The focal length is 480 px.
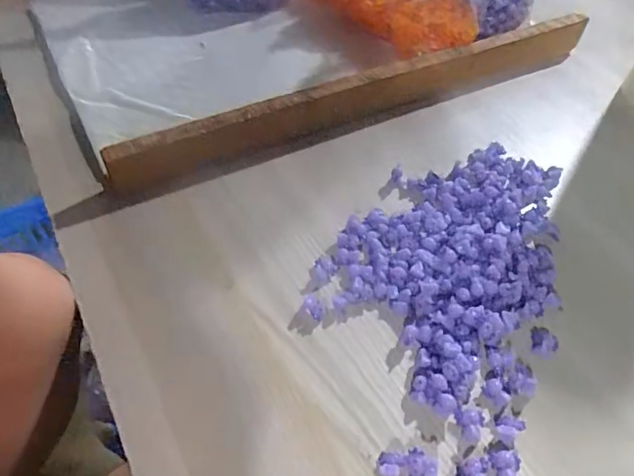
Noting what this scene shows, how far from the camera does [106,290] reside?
1.174 ft

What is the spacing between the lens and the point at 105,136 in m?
0.438

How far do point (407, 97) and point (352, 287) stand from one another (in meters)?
0.246

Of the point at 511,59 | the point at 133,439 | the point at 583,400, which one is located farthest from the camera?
the point at 511,59

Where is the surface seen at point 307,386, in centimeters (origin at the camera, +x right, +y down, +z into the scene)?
(-0.7, 10.0, 32.3)

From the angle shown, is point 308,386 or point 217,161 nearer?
point 308,386

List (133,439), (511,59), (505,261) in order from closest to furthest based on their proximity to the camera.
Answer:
(133,439) → (505,261) → (511,59)

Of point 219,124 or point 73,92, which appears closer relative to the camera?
point 219,124

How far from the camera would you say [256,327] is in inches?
13.79

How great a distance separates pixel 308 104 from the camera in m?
0.451

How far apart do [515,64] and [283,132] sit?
319mm

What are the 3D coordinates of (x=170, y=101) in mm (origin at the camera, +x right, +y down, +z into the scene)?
(-147, -137, 480)

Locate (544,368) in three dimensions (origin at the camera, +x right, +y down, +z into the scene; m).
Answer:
(0.165, 0.094, 0.342)

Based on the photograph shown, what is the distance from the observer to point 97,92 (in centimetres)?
47.3

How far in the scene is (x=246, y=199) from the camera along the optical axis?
0.424 m

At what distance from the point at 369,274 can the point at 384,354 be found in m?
0.065

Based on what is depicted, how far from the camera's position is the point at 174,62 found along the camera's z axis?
20.47 inches

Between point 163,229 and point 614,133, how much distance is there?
48.9cm

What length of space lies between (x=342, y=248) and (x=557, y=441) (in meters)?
0.203

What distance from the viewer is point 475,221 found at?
1.350ft

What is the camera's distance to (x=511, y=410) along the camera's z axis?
32.2 centimetres

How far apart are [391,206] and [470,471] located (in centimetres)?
22.5
